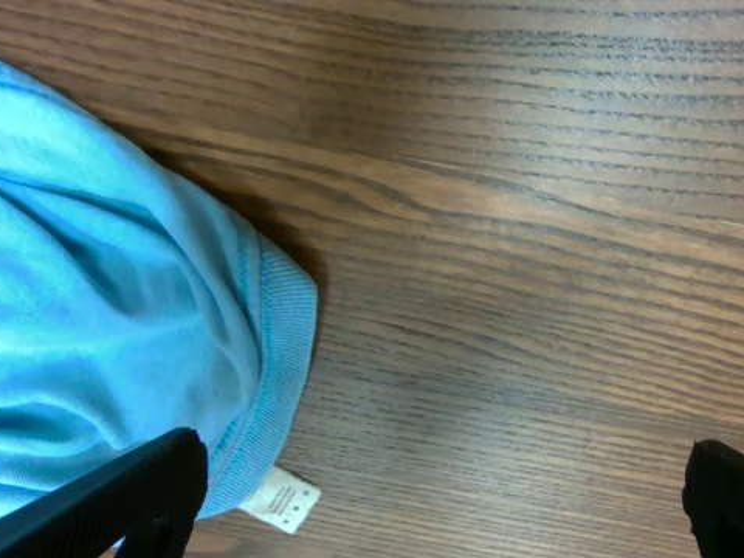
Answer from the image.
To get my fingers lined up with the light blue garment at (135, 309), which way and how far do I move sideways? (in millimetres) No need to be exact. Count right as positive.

-103

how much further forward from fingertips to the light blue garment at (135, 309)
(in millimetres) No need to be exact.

73

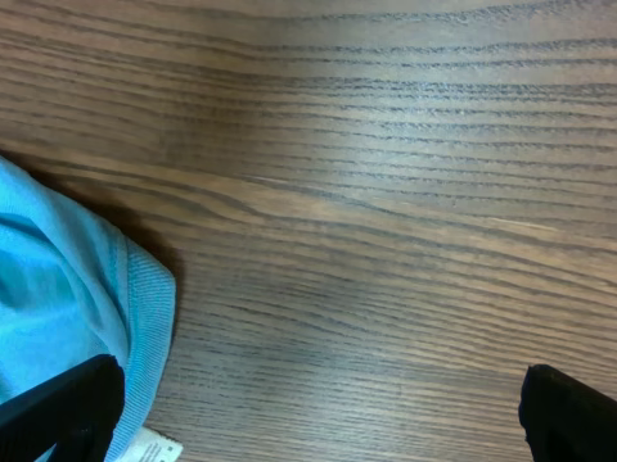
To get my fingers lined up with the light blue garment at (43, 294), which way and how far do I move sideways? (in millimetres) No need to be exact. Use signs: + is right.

-115

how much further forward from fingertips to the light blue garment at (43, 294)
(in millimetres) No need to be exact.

70

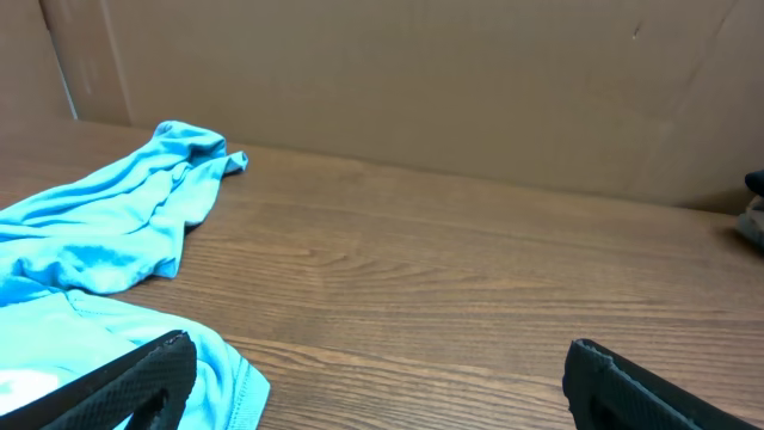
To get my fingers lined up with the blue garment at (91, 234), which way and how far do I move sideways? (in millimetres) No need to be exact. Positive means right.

-264

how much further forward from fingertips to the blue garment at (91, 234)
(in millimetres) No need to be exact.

234

